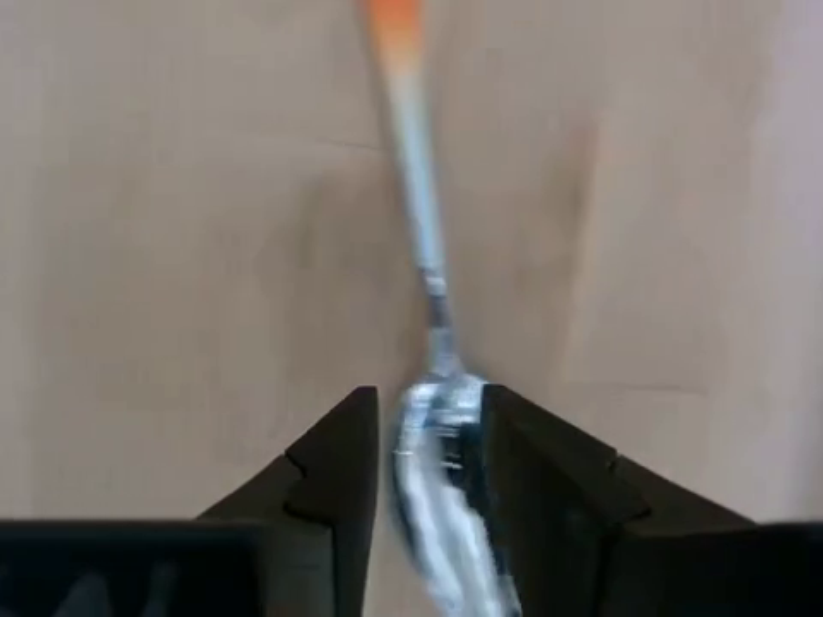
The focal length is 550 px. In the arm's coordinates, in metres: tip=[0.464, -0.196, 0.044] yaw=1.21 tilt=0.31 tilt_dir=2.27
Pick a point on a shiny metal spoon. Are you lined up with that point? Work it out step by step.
Shiny metal spoon: pixel (436, 461)
Going straight down, the gripper lands at: (387, 362)
Gap right in the image ≈ 0.011 m
Gap up in the image ≈ -0.025 m
Image right, in the arm's axes = (cos(yaw), sin(yaw)) = (cos(1.21), sin(1.21)) = (0.353, 0.936)
Image up, in the arm's axes = (-sin(yaw), cos(yaw)) = (-0.936, 0.353)
Move = gap right · image right + gap up · image up = 0.011 · (0.353, 0.936) + (-0.025) · (-0.936, 0.353) = (0.027, 0.001) m
New position = tip + move = (0.464, -0.196) + (0.027, 0.001) = (0.491, -0.195) m
Distance to move = √(0.027² + 0.001²) = 0.027 m
Lined up (within 0.02 m)? 0.027 ≥ 0.02, so no
